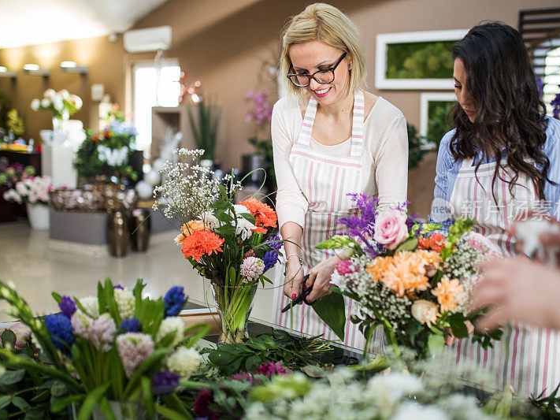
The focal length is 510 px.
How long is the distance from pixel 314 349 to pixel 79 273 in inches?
151

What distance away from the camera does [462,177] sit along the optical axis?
5.06 feet

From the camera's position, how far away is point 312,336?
4.31 ft

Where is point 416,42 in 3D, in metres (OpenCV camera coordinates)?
(1.38, -1.69, 5.14)

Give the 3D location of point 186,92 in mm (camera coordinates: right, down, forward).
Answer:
(-1278, -1601, 7005)

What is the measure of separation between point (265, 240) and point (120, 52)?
7720 millimetres

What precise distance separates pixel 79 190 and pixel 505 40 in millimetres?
4953

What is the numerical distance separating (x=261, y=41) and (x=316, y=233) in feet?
17.0

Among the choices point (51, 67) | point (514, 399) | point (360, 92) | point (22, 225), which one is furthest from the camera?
point (51, 67)

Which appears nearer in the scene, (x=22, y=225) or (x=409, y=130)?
(x=409, y=130)

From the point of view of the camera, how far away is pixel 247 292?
1332 millimetres

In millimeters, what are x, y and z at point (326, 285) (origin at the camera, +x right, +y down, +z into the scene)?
(119, 194, 1310)

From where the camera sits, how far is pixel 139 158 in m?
6.45

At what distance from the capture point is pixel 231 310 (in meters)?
1.34

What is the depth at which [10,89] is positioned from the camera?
1078 centimetres

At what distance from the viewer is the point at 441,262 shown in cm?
90

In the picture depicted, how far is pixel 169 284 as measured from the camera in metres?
4.25

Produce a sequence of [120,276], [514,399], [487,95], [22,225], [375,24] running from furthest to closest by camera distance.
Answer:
[22,225] > [375,24] > [120,276] > [487,95] > [514,399]

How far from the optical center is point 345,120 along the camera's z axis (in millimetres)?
1751

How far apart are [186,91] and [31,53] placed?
16.3 ft

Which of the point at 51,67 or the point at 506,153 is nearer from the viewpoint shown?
the point at 506,153

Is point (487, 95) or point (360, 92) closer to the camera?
point (487, 95)

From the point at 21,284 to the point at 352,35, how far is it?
367 cm
